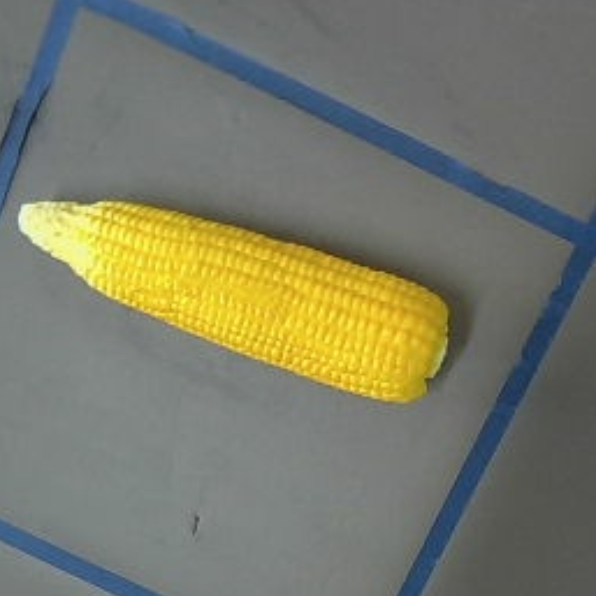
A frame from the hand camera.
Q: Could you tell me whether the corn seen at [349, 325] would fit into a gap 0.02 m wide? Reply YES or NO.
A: NO.
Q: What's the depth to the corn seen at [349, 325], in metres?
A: 0.424
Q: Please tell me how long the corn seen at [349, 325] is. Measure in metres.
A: 0.183
